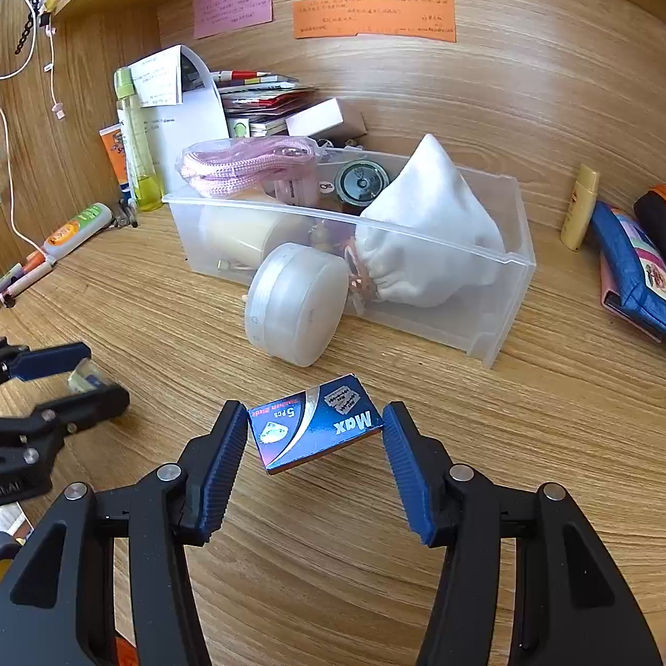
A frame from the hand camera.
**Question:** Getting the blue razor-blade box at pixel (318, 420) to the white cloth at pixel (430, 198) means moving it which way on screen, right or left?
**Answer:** right

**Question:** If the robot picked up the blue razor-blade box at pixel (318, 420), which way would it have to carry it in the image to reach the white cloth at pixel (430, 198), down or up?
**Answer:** up

